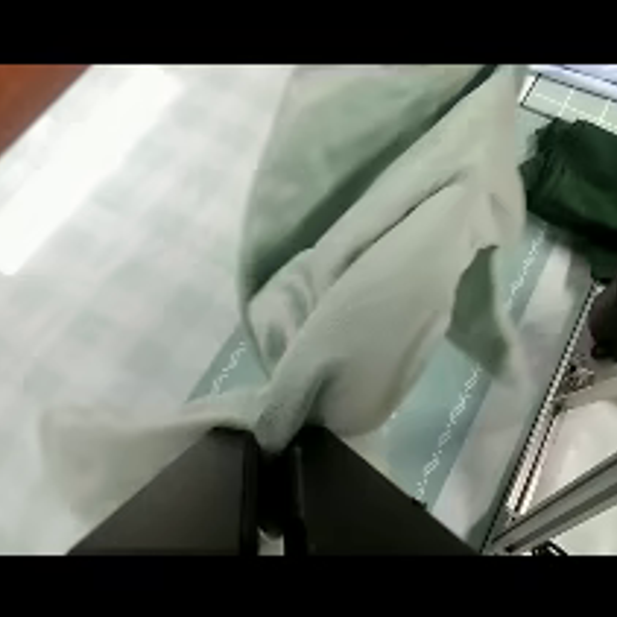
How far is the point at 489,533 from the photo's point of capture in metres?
0.658

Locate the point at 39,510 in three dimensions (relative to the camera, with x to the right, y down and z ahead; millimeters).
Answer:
(-251, 189, 644)

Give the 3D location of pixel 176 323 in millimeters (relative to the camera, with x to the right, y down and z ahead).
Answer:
(-141, 16, 750)

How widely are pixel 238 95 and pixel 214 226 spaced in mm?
215

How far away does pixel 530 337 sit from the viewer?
77.0cm

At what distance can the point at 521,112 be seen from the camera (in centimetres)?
93.0

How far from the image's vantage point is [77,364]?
28.32 inches

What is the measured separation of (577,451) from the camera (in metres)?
0.700

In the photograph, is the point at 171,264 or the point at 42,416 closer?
the point at 42,416

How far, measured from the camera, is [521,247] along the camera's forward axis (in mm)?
830

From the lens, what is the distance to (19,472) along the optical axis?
660mm

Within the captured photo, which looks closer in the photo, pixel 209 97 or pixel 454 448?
pixel 454 448

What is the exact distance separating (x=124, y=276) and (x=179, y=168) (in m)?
0.166

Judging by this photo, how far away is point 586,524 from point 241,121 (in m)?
0.610

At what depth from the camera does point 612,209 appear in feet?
2.665

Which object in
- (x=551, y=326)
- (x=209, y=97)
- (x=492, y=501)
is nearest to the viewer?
(x=492, y=501)

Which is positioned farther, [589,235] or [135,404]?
[589,235]

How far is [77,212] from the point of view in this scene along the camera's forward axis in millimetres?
815

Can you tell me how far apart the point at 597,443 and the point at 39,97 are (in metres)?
0.776

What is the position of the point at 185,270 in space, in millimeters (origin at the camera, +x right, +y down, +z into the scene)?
(-137, -43, 784)

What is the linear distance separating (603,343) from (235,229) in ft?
1.373

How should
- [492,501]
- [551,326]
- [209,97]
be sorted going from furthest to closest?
[209,97] > [551,326] > [492,501]

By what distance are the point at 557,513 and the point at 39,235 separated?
610 mm
